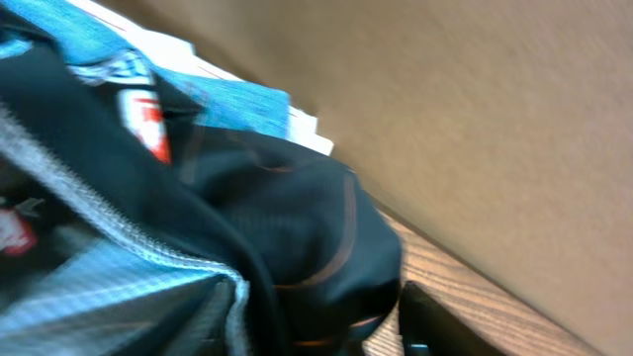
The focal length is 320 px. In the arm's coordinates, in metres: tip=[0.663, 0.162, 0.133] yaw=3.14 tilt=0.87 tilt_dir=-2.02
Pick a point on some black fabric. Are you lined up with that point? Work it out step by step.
Black fabric: at (255, 204)
Where the gripper would land if it went straight down: (314, 292)
Error right in the picture: about -0.020 m
Error up in the picture: about 0.024 m
Picture right, in the arm's axes = (cos(yaw), sin(yaw)) = (cos(3.14), sin(3.14)) = (-1.000, 0.002)
Picture up, in the arm's axes = (-sin(yaw), cos(yaw)) = (-0.002, -1.000)
Move = error right * picture right + error up * picture up = -0.020 * (-1.000, 0.002) + 0.024 * (-0.002, -1.000) = (0.020, -0.024) m
Target = tip + move = (0.663, 0.162) + (0.020, -0.024) = (0.683, 0.138) m
Length of the move = sqrt(0.020^2 + (-0.024)^2) = 0.031 m
Lined up (within 0.02 m)? 0.031 >= 0.02, so no
